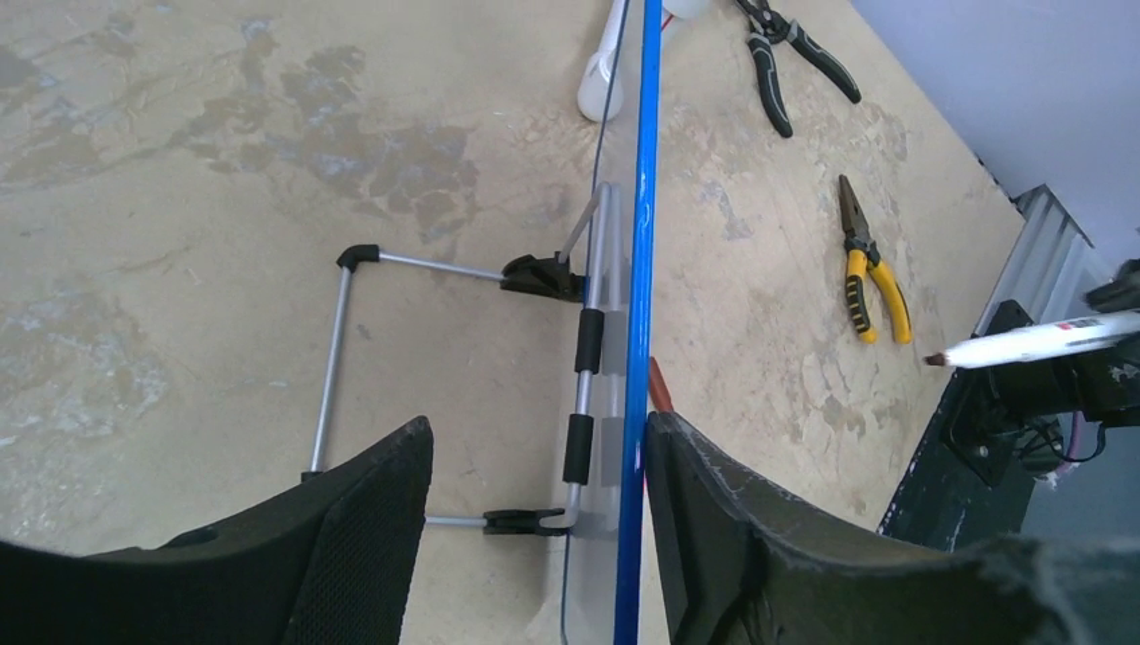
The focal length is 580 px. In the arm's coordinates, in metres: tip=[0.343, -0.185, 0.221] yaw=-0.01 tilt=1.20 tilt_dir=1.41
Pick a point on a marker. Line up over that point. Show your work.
Marker: pixel (1082, 335)
Going straight down, the gripper lands at: (434, 477)
Error right in the picture ≈ 0.142 m
Error up in the picture ≈ 0.025 m
Picture right, in the arm's axes = (cos(yaw), sin(yaw)) = (cos(-0.01), sin(-0.01)) = (1.000, -0.010)
Picture up, in the arm's axes = (-sin(yaw), cos(yaw)) = (0.010, 1.000)
Move = error right × picture right + error up × picture up = 0.142 × (1.000, -0.010) + 0.025 × (0.010, 1.000) = (0.142, 0.024) m
Target = tip + move = (0.343, -0.185) + (0.142, 0.024) = (0.485, -0.161) m
Distance to move = √(0.142² + 0.024²) = 0.144 m
Lined up already (within 0.02 m)? 0.144 ≥ 0.02, so no
